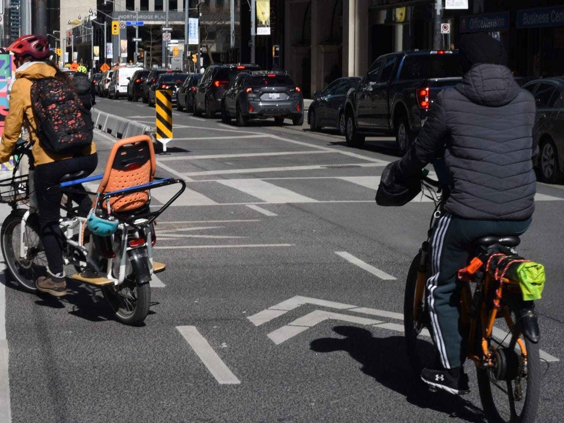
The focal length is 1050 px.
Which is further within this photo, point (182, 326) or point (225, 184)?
point (225, 184)

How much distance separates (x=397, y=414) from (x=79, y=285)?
12.7 feet

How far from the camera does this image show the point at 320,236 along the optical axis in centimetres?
1049

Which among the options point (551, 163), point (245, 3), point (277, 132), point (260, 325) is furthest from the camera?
point (245, 3)

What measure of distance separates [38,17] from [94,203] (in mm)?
12642

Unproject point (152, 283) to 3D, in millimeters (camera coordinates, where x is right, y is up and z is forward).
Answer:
(-1018, -568, 8274)

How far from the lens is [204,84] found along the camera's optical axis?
3606cm

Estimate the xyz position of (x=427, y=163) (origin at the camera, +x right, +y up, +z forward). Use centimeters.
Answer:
(65, 22, 472)

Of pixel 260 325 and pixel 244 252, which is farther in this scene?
pixel 244 252

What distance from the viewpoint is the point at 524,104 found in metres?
4.66

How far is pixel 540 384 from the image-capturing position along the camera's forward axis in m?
4.26

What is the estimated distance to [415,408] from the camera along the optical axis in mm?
5089

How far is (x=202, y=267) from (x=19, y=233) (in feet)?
5.53

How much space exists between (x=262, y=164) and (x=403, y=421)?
1373cm

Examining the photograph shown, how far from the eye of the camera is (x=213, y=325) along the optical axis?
22.4 feet

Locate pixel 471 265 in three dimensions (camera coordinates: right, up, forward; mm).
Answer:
(831, -238, 4580)

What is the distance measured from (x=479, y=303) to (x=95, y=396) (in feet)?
6.56

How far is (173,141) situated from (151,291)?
16992 millimetres

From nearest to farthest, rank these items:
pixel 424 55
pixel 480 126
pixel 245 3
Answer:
pixel 480 126 → pixel 424 55 → pixel 245 3

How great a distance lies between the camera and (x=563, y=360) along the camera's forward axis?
5.92 metres

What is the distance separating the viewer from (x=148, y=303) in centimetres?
661

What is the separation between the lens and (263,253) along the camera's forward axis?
9.53 m

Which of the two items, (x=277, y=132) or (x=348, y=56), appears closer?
(x=277, y=132)
